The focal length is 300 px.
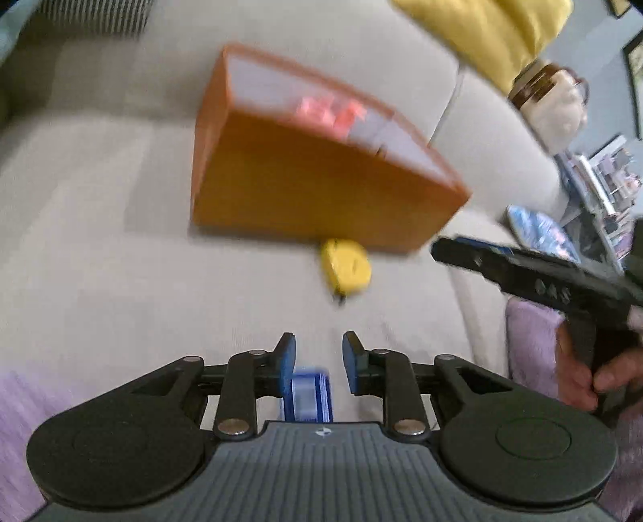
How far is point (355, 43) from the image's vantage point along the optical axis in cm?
35.7

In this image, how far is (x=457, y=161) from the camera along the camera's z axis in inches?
22.92

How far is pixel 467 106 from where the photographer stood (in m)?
0.501

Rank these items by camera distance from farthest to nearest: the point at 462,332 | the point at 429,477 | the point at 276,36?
the point at 462,332 > the point at 276,36 > the point at 429,477

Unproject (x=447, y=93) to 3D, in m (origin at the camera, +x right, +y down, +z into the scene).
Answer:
(0.238, -0.330, 0.466)

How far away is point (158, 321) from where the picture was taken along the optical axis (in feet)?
0.715

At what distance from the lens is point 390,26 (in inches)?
13.97

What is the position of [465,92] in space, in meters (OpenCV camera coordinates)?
(0.286, -0.350, 0.479)

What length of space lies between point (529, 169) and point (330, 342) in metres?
0.798

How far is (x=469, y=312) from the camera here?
1.423ft

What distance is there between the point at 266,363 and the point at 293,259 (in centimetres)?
21.7

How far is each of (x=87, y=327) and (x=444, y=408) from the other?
0.243 m

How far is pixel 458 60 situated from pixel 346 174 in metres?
0.457

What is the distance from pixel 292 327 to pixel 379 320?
0.103 m

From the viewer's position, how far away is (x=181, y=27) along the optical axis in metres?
0.257

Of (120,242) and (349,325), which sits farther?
(349,325)

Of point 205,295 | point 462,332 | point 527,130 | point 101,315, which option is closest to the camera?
point 101,315

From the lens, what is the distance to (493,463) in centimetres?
4.2

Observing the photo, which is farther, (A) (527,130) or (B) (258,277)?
(A) (527,130)

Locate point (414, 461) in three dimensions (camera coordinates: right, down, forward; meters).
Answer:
(0.018, 0.038, 0.049)

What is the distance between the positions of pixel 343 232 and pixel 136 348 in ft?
0.777

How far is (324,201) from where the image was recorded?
0.907 feet
